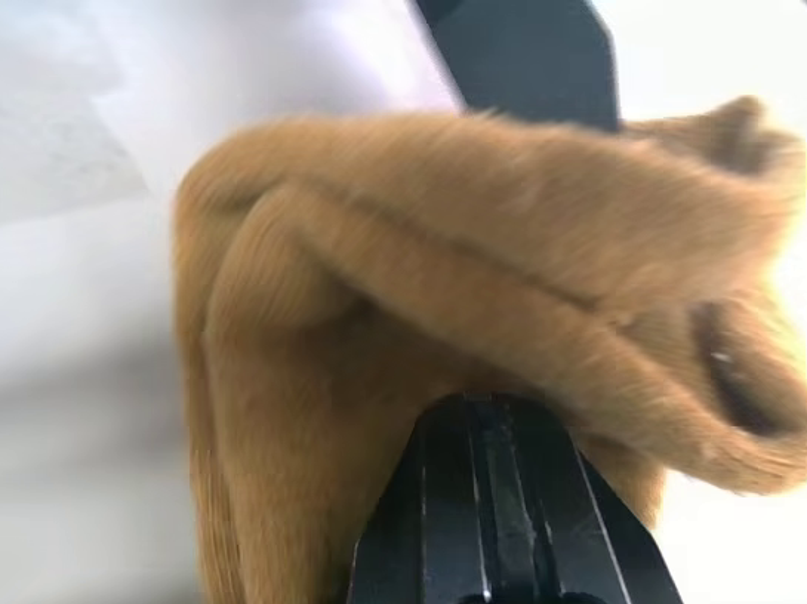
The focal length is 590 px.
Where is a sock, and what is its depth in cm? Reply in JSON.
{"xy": [396, 267], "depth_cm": 7.0}
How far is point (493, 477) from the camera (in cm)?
6.8
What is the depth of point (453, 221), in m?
0.065
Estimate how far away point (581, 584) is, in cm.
5.7
